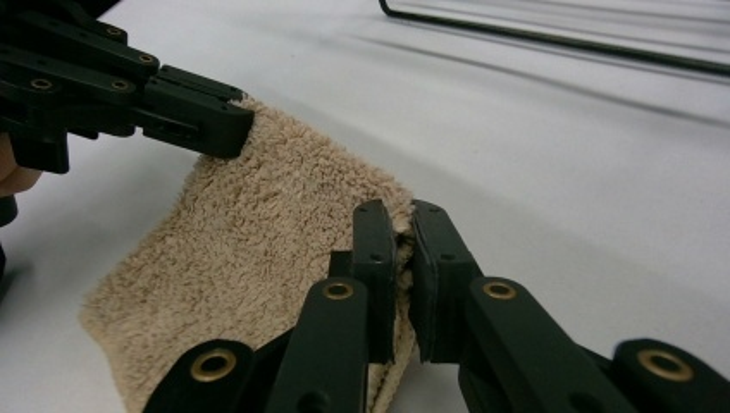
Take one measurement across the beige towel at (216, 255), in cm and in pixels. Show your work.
Real size ≈ 12.5 cm
Edges: (104, 348), (343, 151)
Size in the image = √((343 − 104)² + (348 − 151)²) = 310 px
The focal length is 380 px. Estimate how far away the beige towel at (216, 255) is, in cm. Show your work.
Distance from the camera = focal length × real size / size in the image = 380 × 12.5 / 310 = 15.3 cm
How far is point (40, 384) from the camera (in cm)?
17.2
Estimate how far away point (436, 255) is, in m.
0.08
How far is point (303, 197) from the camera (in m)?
0.14
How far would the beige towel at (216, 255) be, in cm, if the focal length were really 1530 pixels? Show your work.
Distance from the camera = focal length × real size / size in the image = 1530 × 12.5 / 310 = 61.7 cm
